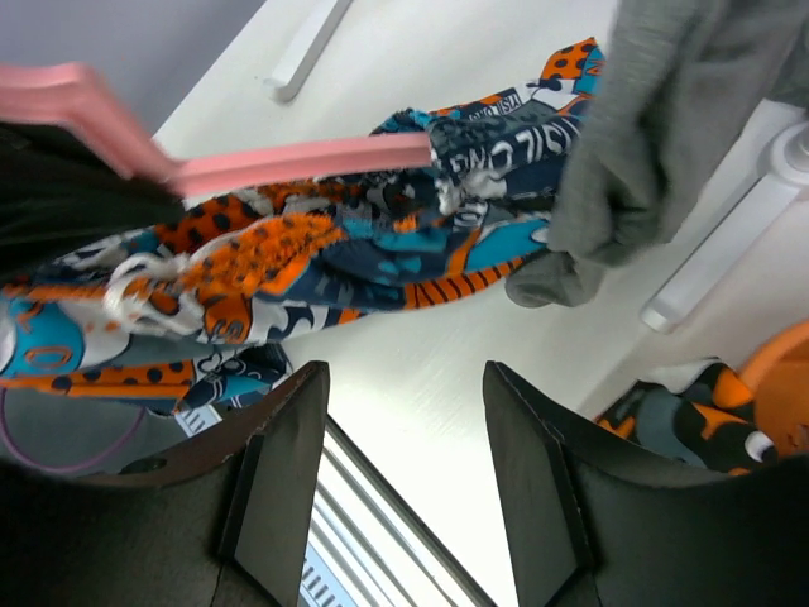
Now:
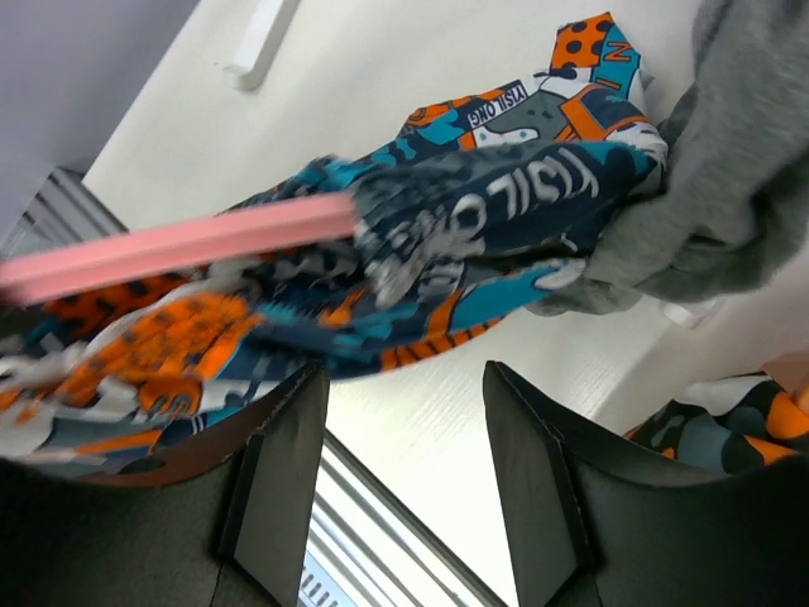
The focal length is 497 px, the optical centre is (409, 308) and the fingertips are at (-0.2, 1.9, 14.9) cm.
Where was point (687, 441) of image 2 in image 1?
[644, 411]
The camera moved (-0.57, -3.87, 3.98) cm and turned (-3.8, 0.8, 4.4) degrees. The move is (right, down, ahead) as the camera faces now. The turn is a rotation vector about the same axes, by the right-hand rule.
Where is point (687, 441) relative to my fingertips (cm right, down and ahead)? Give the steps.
Match in image 1: (644, 411)
Lens distortion: small
Corrected for the turn = (644, 411) rotated by (3.8, -0.8, -4.4) degrees = (639, 359)
Shift in y = 359 - 441 = -82 px
Pixels from centre = 359 - 308 = 51 px
Depth = (focal length · move down - pixels from centre · move ahead) / shift = (497 · (-3.87) - 51 · 3.98) / (-82) = (-1923.39 - 202.98) / (-82) = -2126.37 / (-82) = 25.9 cm
Right of the camera = (x - centre x) · depth / focal length = (687 - 409) · 25.9 / 497 = 14.5 cm
Down from the camera = (y - centre y) · depth / focal length = (441 - 308) · 25.9 / 497 = 6.9 cm
From the fingertips = (right, down, depth) - fingertips = (14.5, 6.9, 25.9) - (-0.2, 1.9, 14.9) = (14.7, 5.0, 11.0) cm
If I closed now, would that point be between the fingertips? no
